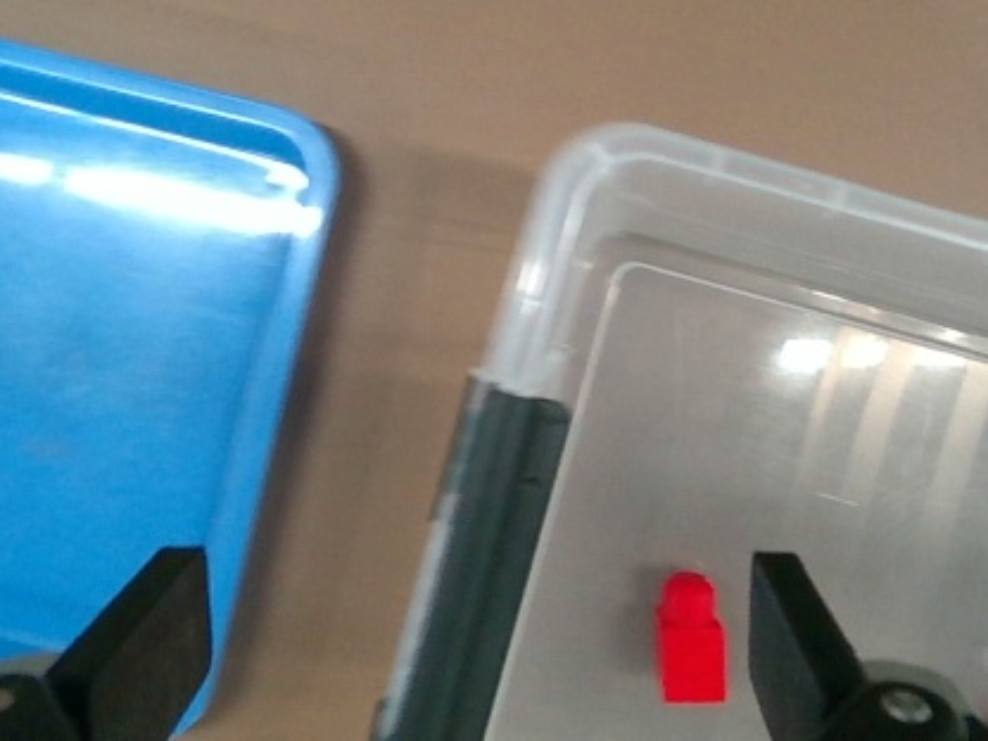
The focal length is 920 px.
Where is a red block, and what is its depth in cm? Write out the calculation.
Location: (689, 632)
Edges: (691, 573), (691, 701)
Span in the image = 701 - 573 = 128 px
Real span ≈ 5.8 cm
Depth = focal length × real span / span in the image = 920 × 5.8 / 128 = 41.7 cm
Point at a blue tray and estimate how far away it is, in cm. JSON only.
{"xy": [58, 264], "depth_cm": 49.2}
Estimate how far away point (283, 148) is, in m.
0.476
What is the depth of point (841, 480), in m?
0.480
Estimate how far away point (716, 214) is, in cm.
37.8
